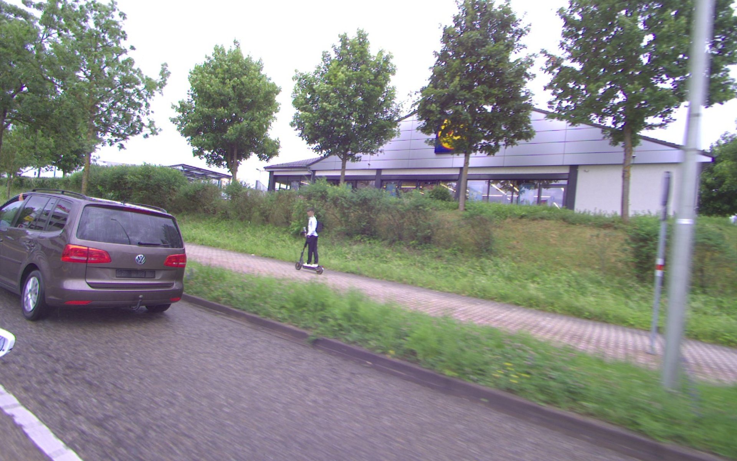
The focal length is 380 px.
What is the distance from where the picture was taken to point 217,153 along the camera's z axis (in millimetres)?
27666

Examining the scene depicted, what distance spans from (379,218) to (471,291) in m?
5.85

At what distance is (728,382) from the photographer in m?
5.50

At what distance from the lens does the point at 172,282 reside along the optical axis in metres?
4.96

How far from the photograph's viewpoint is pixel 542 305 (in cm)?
1007

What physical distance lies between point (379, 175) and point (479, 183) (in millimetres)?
7387

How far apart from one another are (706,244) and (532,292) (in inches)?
202

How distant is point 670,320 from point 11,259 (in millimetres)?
8311

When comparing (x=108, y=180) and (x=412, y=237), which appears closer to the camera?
(x=412, y=237)

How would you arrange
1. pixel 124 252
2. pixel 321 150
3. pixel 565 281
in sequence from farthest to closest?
1. pixel 321 150
2. pixel 565 281
3. pixel 124 252

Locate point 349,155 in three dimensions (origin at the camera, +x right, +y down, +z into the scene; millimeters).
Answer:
(-1243, -4857, 22433)

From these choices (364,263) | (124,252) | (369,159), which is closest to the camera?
(124,252)

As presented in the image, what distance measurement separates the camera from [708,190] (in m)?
25.1

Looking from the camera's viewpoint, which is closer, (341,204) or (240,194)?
(341,204)

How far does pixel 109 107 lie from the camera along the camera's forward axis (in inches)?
531

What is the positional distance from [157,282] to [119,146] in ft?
40.4

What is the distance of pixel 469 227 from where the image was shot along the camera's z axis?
14023mm

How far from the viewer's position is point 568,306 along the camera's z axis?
32.5 feet

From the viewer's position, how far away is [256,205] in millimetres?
20595

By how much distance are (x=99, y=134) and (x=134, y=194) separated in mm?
17746

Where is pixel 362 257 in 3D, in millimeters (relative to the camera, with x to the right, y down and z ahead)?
(-298, 649, 15562)

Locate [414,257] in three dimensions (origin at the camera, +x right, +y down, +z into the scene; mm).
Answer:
(1759, 614, 14974)

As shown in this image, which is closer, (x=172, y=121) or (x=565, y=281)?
(x=565, y=281)
